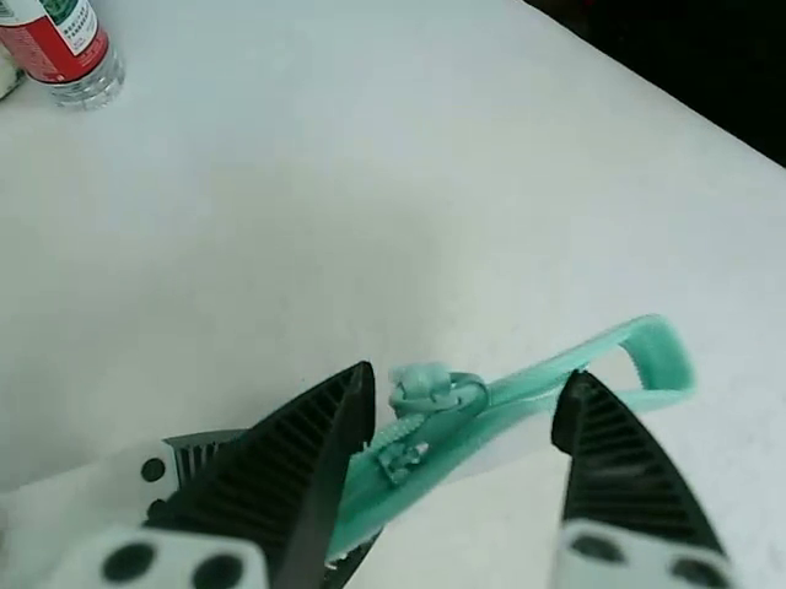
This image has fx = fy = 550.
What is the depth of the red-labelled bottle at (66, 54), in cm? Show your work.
Actual size ≈ 7.1 cm
Edge pixels: (10, 54), (117, 54)
Size in the image = 117 - 10 = 107 px
Depth = focal length · actual size / size in the image = 550 · 7.1 / 107 = 36.5 cm
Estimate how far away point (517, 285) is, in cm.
37.7
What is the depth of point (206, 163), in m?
0.40
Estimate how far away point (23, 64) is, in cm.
36.3
